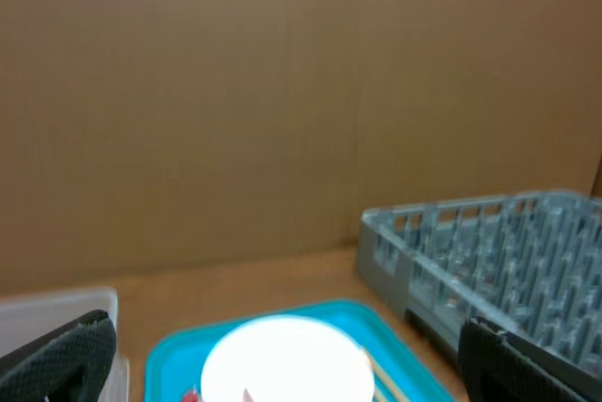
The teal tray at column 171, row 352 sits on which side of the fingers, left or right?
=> left
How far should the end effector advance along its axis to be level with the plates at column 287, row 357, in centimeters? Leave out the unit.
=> 23.7
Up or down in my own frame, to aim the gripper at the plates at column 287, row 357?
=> down
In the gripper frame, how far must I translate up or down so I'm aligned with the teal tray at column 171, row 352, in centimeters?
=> down: 29.2
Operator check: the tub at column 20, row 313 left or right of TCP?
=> left
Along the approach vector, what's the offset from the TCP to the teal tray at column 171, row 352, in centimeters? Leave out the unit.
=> 24.9
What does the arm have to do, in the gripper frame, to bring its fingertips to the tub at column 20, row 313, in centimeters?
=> left: 28.1, then down: 19.9, then forward: 21.6
